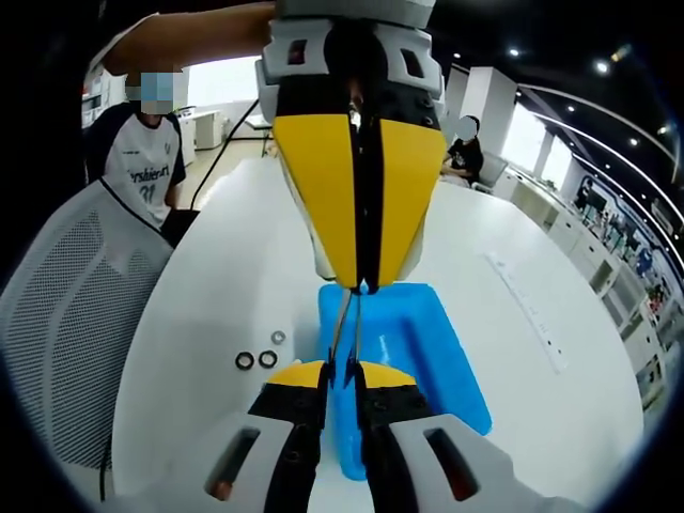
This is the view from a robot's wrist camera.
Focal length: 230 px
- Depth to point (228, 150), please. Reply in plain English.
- Along the camera's viewing axis, point (228, 150) is 3127mm out.
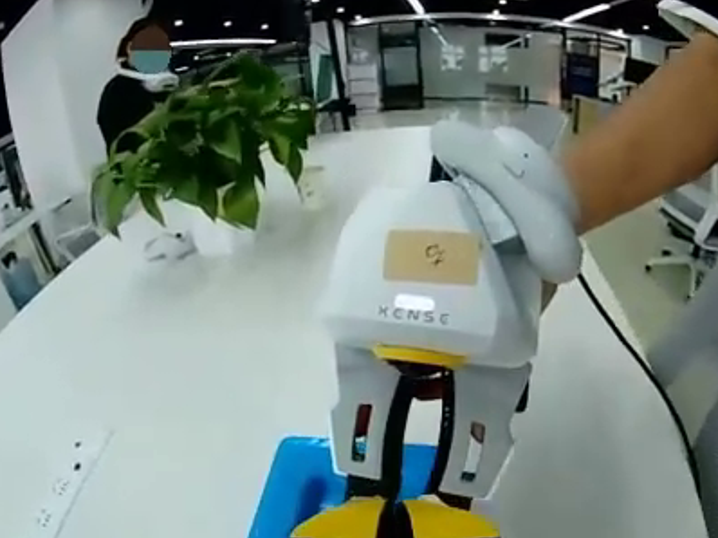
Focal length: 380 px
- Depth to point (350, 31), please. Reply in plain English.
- Along the camera's viewing axis, point (350, 31) is 5754mm out.
